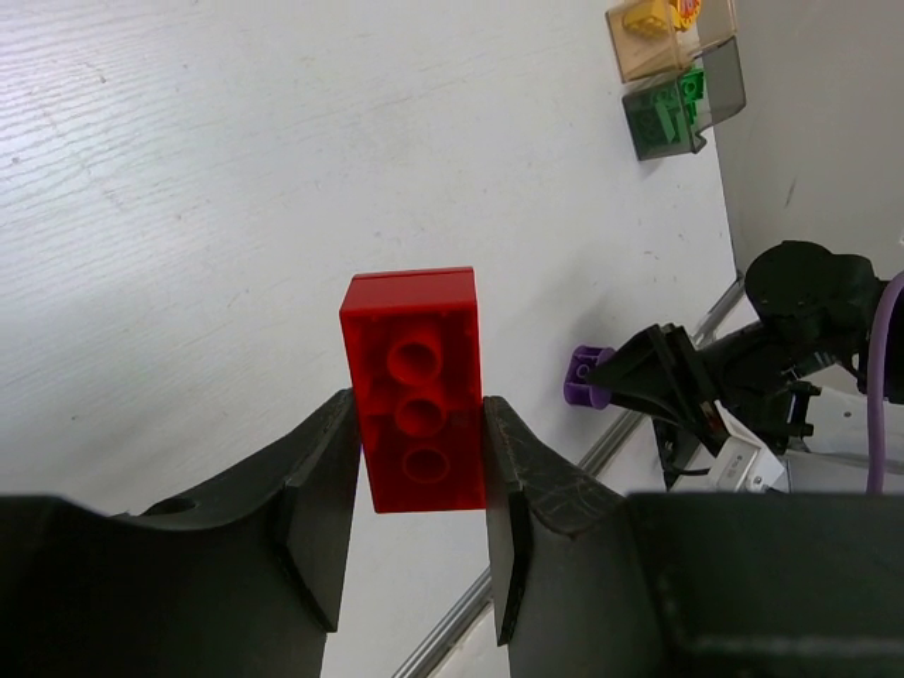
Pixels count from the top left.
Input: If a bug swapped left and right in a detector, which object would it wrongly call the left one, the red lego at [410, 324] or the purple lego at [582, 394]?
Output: the purple lego
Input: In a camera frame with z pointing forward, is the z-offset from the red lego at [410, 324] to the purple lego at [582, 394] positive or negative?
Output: positive
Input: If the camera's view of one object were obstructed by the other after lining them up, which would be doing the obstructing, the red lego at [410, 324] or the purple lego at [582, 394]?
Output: the red lego
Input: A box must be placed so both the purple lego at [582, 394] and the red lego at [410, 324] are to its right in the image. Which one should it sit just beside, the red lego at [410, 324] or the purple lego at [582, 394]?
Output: the red lego
